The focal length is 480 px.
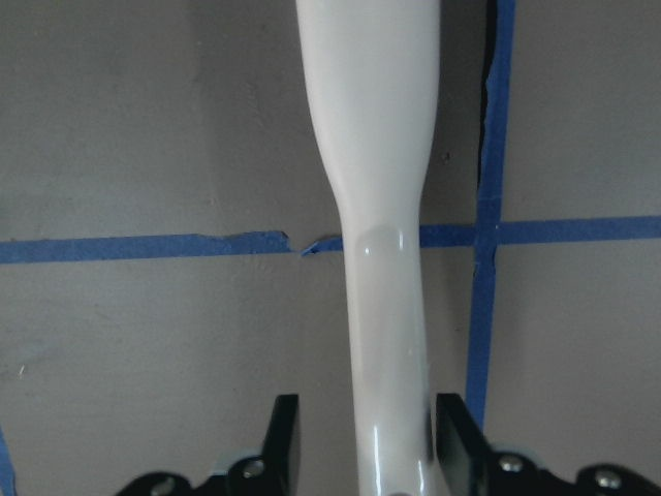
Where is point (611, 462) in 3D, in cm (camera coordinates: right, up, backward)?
(14.0, -10.6, -23.8)

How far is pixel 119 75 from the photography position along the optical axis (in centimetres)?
18.1

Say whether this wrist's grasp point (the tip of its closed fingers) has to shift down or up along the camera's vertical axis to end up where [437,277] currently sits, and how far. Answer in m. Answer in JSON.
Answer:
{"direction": "up", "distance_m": 0.046}

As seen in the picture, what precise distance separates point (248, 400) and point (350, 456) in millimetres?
59

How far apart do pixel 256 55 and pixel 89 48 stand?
6.2cm

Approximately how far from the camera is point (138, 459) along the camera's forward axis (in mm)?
240

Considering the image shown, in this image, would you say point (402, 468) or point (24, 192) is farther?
point (24, 192)

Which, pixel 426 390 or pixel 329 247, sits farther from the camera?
pixel 329 247

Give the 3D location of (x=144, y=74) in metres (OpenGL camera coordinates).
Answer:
(-0.071, 0.066, -0.181)

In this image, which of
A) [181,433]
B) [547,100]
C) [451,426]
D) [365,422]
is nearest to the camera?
[451,426]

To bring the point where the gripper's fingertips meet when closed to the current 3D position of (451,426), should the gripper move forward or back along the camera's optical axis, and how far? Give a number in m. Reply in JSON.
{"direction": "back", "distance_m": 0.025}

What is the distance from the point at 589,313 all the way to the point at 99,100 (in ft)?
0.727

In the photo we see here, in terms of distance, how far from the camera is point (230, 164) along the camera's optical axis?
19.1cm

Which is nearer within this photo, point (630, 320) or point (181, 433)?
point (630, 320)

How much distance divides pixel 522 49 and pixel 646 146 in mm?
64

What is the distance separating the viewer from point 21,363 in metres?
0.222

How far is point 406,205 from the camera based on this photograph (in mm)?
149

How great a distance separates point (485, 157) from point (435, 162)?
20 mm

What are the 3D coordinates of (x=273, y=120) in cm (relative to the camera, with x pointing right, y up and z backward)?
(-2.3, 5.0, -18.6)

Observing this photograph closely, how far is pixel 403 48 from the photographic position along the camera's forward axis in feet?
0.463

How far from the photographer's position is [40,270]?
0.679ft

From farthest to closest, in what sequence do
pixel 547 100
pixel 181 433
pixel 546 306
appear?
pixel 181 433
pixel 546 306
pixel 547 100

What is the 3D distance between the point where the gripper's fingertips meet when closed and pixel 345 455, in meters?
0.089

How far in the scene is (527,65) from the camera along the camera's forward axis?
0.583 ft

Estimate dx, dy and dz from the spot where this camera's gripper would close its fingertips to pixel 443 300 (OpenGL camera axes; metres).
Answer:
(0.037, 0.036, -0.049)

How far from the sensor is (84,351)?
0.722 ft

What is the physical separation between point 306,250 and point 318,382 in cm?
6.6
